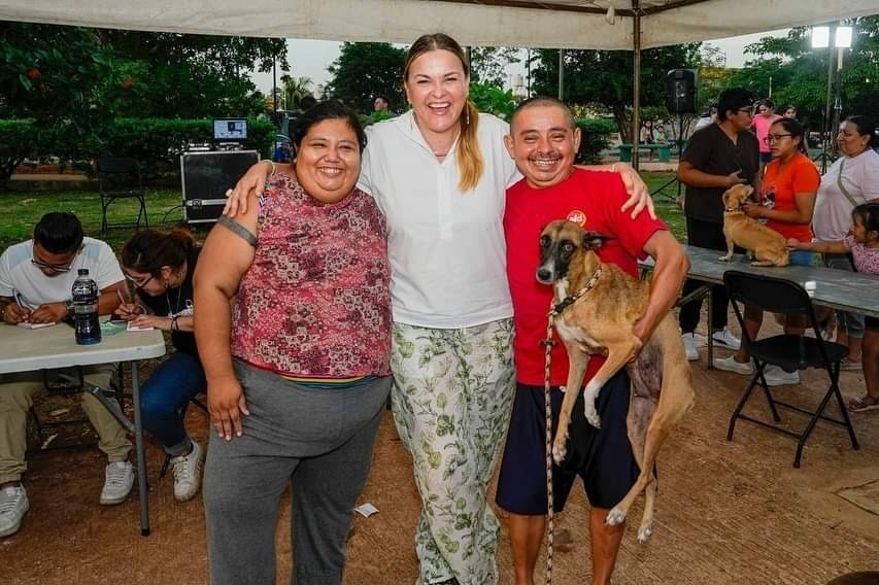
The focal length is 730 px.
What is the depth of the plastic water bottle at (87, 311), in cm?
340.0
